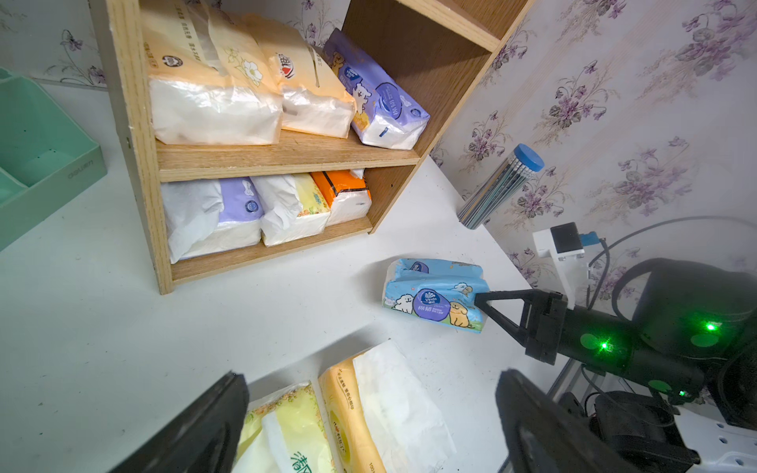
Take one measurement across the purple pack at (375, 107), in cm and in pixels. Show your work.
Real size ≈ 15.6 cm
Endpoints: (325, 58), (413, 145)
Apparent size = √((413 − 325)² + (145 − 58)²) = 124 px
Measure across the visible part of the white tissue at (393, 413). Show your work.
Real size ≈ 7.5 cm
Endpoints: (367, 425), (430, 398)
Apparent size = √((430 − 367)² + (425 − 398)²) = 69 px
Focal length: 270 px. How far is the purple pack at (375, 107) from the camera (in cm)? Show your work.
Depth = focal length × real size / apparent size = 270 × 15.6 / 124 = 34.0 cm
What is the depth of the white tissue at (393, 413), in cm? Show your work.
Depth = focal length × real size / apparent size = 270 × 7.5 / 69 = 29.3 cm
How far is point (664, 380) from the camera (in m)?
0.24
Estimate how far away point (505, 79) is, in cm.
71.5
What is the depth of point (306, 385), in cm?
26.6
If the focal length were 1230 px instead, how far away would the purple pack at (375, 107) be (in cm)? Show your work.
Depth = focal length × real size / apparent size = 1230 × 15.6 / 124 = 154.7 cm
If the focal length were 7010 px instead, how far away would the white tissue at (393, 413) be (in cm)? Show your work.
Depth = focal length × real size / apparent size = 7010 × 7.5 / 69 = 762.0 cm
